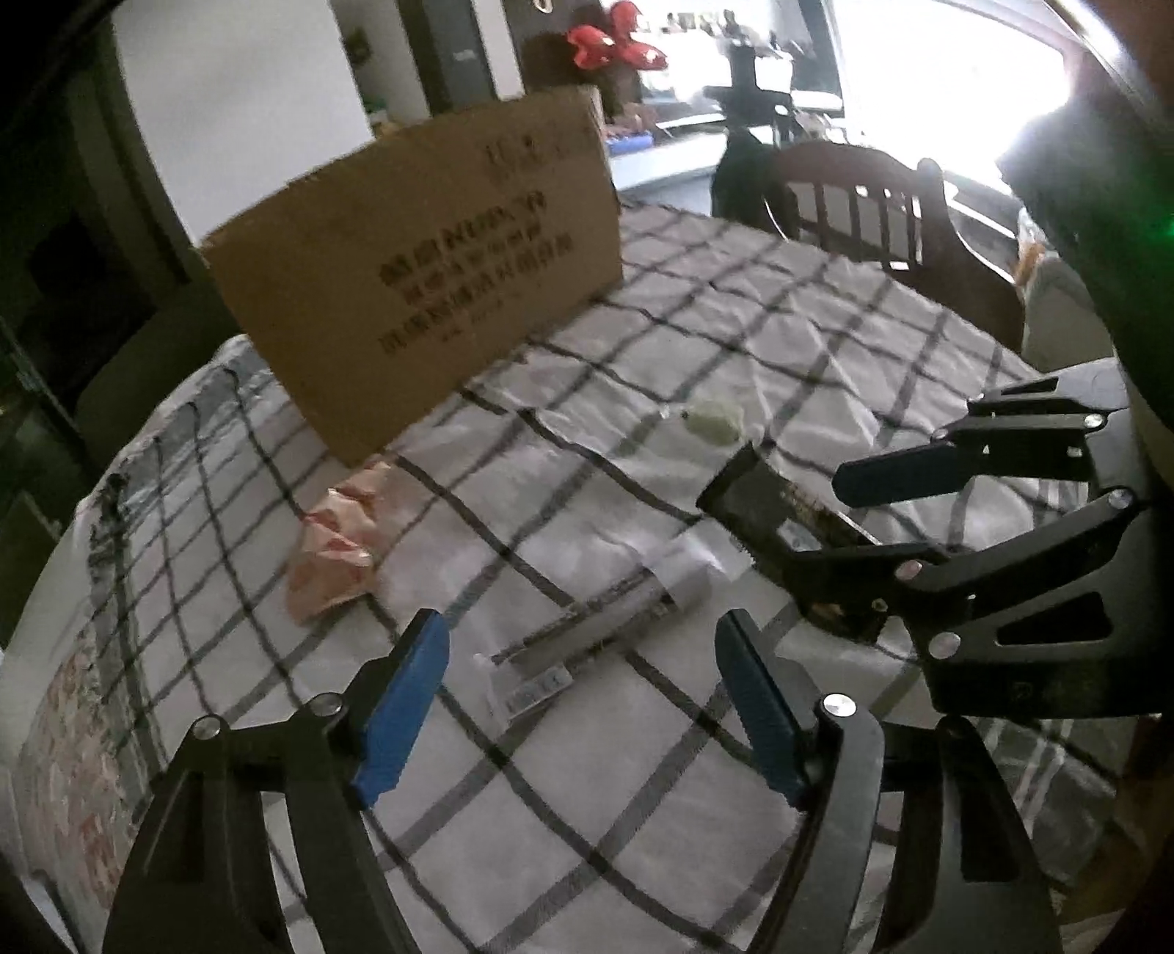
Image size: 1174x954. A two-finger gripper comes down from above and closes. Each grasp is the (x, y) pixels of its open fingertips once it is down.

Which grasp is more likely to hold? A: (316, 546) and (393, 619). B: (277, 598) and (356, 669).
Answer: A

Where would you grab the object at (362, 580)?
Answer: [[291, 625], [418, 490]]

